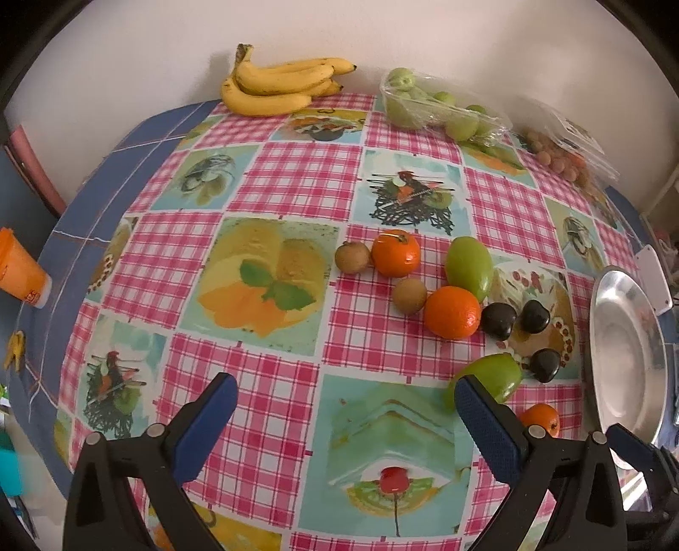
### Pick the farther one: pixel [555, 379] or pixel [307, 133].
pixel [307, 133]

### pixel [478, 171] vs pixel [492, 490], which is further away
pixel [478, 171]

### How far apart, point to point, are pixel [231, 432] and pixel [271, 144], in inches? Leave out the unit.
12.3

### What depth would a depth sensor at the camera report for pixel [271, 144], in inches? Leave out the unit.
10.9

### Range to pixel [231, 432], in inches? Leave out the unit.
5.9

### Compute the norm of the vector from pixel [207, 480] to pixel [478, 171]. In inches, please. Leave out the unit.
16.2

